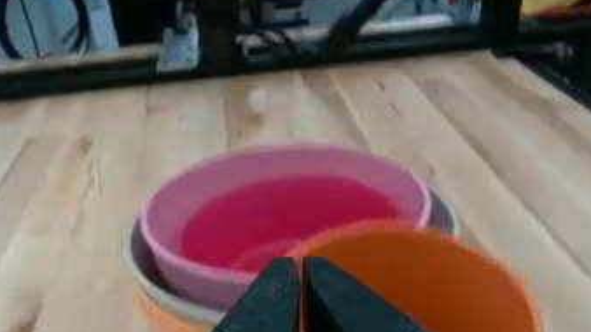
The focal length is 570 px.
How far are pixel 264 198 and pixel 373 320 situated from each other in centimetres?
28.6

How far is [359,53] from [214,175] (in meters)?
0.443

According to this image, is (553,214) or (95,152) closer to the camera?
(553,214)

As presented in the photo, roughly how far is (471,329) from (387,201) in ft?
0.461

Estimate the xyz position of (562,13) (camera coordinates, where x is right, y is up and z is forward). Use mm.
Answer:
(365, 210, 816)

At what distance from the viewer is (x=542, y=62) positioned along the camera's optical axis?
2.473ft

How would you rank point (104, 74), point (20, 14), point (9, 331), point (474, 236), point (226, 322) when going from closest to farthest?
1. point (226, 322)
2. point (9, 331)
3. point (474, 236)
4. point (104, 74)
5. point (20, 14)

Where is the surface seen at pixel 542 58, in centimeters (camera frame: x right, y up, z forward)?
(31.0, 13.5, 74.5)

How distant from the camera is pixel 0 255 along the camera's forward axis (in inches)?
16.39

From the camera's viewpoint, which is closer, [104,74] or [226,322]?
[226,322]

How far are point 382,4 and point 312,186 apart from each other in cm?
44.0

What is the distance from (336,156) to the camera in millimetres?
356

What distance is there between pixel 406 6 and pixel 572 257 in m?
3.819

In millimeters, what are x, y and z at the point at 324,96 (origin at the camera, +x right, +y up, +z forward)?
(31, 78, 655)

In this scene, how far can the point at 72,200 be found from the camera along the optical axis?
0.482 metres

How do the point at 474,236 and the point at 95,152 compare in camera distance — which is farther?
the point at 95,152

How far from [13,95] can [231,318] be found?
736 millimetres

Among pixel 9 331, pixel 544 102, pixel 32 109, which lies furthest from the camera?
pixel 32 109

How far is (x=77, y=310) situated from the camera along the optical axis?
36.0cm

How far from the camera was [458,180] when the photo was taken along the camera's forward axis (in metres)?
0.481

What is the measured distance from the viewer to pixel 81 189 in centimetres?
50.0

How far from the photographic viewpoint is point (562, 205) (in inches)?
17.44

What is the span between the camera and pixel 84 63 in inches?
30.27
